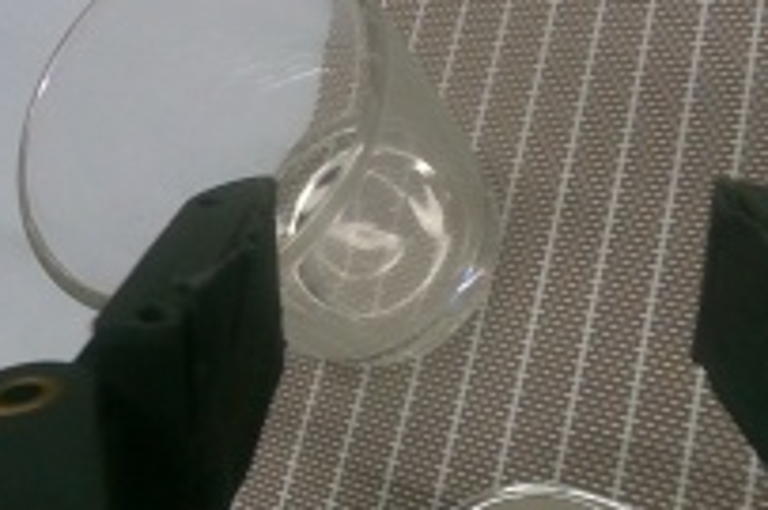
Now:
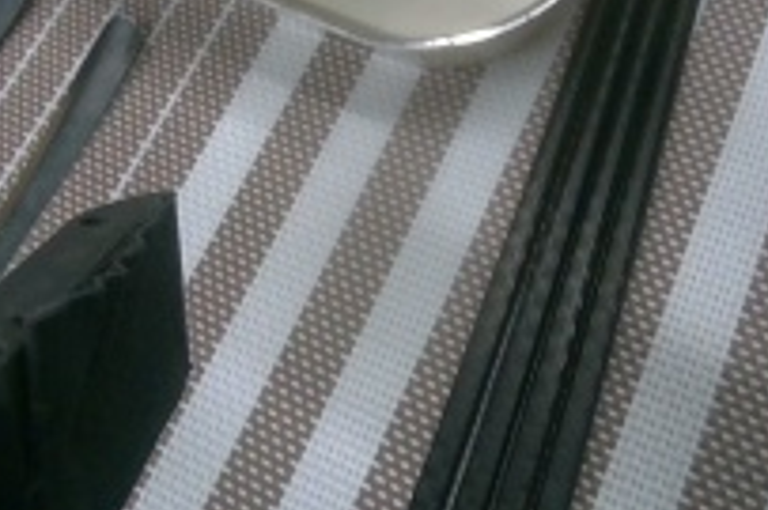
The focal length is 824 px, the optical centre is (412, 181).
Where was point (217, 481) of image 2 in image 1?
out of view
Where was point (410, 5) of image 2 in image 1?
out of view
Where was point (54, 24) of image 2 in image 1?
out of view
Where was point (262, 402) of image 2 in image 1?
out of view
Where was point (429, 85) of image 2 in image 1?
out of view
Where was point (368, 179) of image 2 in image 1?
out of view
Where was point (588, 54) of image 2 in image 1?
out of view
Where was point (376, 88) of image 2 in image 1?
out of view
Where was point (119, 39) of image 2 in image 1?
out of view
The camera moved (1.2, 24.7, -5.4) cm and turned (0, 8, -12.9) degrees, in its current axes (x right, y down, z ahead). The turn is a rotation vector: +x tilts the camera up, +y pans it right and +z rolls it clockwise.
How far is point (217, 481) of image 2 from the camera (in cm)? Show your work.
In image 1: out of view, so can't triangulate
Estimated depth ≈ 13.5 cm
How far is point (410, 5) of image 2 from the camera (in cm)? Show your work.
In image 1: out of view, so can't triangulate
Estimated depth ≈ 16.3 cm
